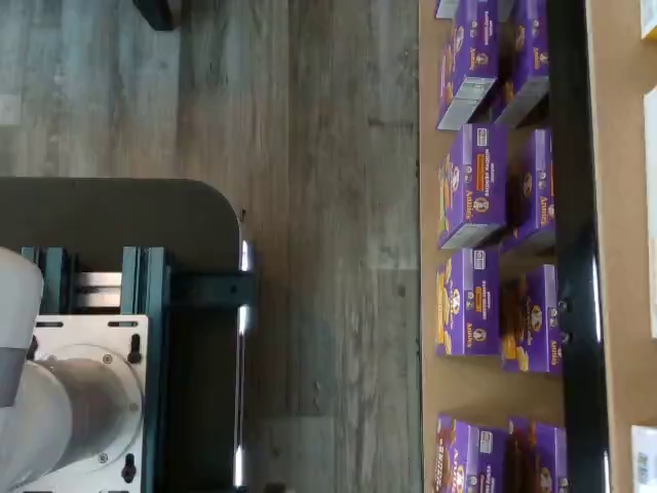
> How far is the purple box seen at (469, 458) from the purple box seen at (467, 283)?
Approximately 21.5cm.
